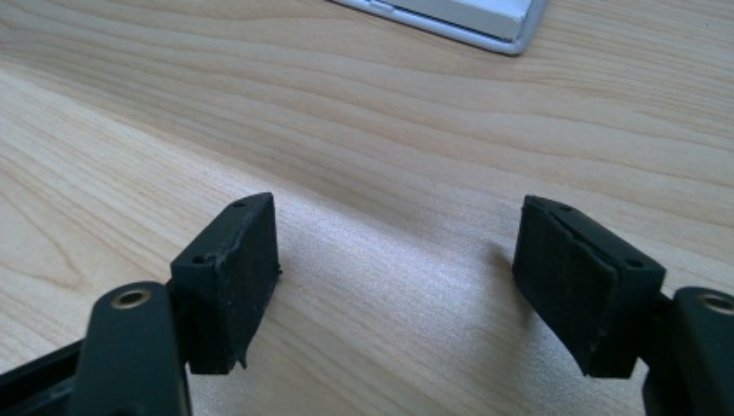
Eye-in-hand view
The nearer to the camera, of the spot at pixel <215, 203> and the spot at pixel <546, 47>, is the spot at pixel <215, 203>.
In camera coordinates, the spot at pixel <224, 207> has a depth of 116 mm.
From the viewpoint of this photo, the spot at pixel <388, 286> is 104 mm away.
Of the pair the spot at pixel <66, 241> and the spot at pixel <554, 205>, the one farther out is the spot at pixel <66, 241>.
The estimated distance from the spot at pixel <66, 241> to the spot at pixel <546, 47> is 181 mm.
